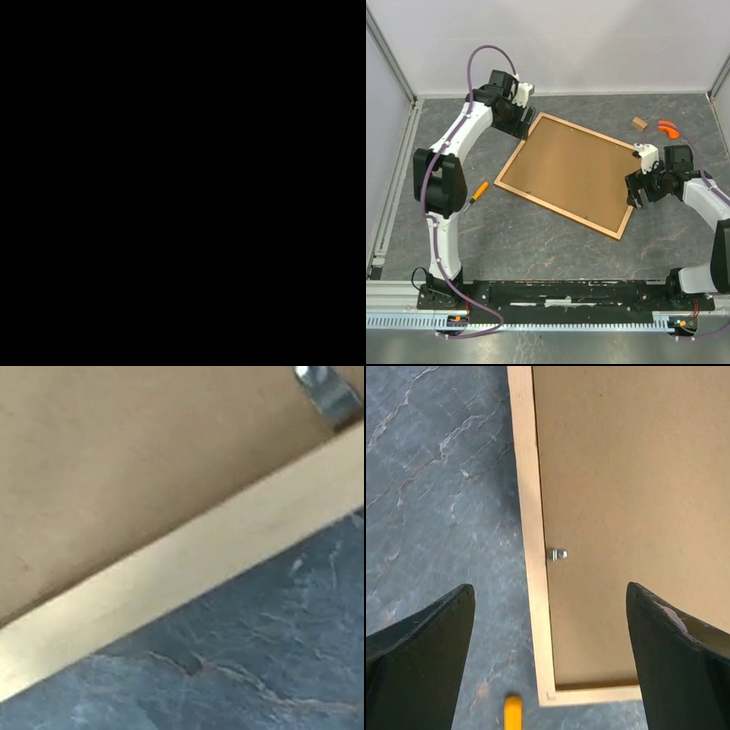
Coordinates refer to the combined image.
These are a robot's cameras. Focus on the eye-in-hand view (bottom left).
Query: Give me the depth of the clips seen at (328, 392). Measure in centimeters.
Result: 16.9cm
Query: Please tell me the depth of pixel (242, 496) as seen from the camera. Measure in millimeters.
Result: 168mm
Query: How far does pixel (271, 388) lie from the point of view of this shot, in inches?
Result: 6.8in
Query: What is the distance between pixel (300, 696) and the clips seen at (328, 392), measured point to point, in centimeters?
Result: 7.2cm
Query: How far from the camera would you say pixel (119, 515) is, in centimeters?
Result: 18.0cm
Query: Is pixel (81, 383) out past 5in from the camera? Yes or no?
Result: yes
